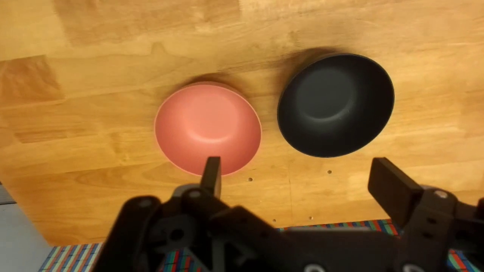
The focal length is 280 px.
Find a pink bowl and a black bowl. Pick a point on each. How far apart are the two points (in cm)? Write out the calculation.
Pink bowl: pixel (207, 123), depth ≈ 50.1 cm
Black bowl: pixel (335, 108), depth ≈ 48.0 cm
Offset across the image ≈ 22.5 cm
Depth offset = 50.1 - 48.0 = 2.1 cm
Distance = sqrt(offset across the image^2 + depth offset^2) = sqrt(22.5^2 + 2.1^2) = 22.6 cm
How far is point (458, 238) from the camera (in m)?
0.114
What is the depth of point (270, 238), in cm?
8.3
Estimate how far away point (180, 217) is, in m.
0.111
